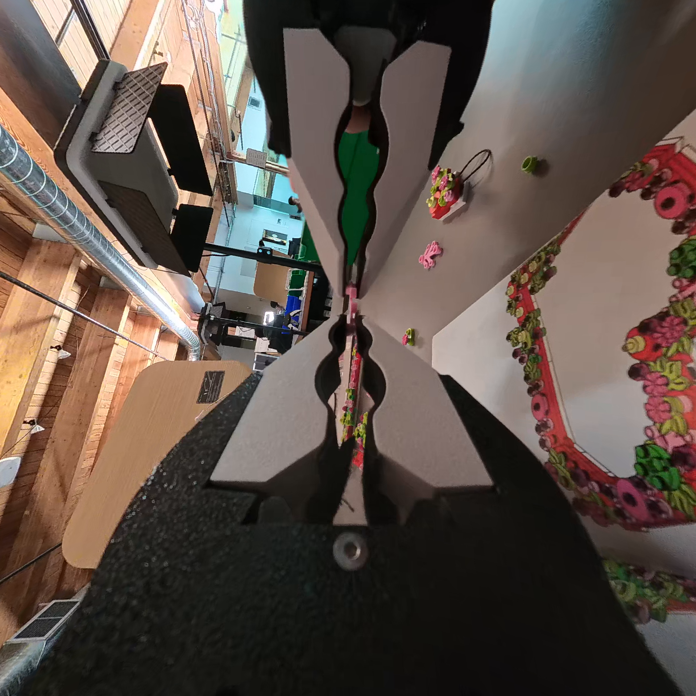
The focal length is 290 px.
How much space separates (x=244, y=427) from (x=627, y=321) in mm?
124

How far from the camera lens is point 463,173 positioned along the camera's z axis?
220mm

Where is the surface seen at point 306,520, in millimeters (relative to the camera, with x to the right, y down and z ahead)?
(-44, 182, 307)

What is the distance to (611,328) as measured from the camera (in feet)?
0.330

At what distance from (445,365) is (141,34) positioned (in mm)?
5978

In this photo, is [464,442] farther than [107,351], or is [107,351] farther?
[107,351]

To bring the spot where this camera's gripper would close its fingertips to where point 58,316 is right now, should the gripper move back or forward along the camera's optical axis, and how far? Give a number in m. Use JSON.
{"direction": "forward", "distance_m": 2.790}

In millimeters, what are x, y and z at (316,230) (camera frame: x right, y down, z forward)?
(-15, -55, 136)

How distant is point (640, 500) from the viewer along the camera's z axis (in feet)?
0.270

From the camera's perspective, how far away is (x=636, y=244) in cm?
9.9

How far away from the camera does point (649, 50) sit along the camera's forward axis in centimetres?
10.8

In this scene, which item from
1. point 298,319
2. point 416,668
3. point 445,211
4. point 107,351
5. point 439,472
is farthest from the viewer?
point 107,351

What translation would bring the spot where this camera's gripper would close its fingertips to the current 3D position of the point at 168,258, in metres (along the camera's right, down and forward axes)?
(-0.353, -0.160, 0.420)

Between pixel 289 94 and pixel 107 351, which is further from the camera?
pixel 107 351

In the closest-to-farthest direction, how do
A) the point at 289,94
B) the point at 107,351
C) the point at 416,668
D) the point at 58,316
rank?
the point at 416,668, the point at 289,94, the point at 58,316, the point at 107,351

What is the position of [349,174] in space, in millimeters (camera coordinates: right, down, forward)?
(2, -261, 440)

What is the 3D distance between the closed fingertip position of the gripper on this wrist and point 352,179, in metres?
0.381

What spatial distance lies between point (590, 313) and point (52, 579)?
5.805 meters

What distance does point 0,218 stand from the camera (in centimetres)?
259.8

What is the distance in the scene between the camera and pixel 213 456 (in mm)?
69

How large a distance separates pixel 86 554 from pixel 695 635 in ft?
2.041

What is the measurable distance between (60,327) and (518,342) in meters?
4.880

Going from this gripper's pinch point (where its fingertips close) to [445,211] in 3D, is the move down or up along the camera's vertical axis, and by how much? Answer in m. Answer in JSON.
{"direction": "up", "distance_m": 0.091}

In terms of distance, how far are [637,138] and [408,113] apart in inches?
3.31

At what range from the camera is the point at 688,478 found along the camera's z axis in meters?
0.074

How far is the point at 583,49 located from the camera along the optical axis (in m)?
0.135

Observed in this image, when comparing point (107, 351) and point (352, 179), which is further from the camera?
point (107, 351)
